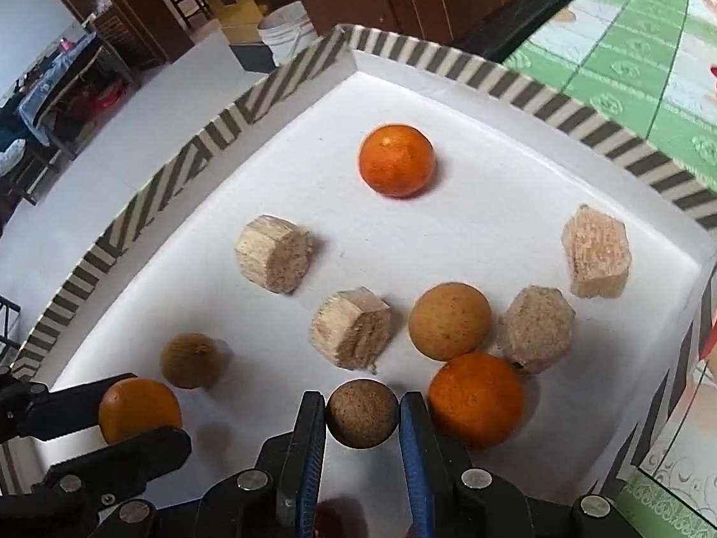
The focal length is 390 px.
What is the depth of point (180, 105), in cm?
206.3
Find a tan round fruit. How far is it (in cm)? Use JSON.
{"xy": [449, 320], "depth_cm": 12.1}
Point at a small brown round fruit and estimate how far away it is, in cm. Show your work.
Pixel: (361, 414)
Opposite edges: (361, 379), (361, 449)
Size in pixels = 449 - 379 = 70 px
Physical size ≈ 2.1 cm
Depth = focal length * physical size / size in pixels = 390 * 2.1 / 70 = 11.7 cm
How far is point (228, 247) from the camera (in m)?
0.187
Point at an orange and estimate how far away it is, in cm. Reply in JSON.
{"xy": [138, 407], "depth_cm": 12.3}
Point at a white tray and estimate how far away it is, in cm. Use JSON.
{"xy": [225, 127], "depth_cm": 18.2}
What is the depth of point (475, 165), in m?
0.167
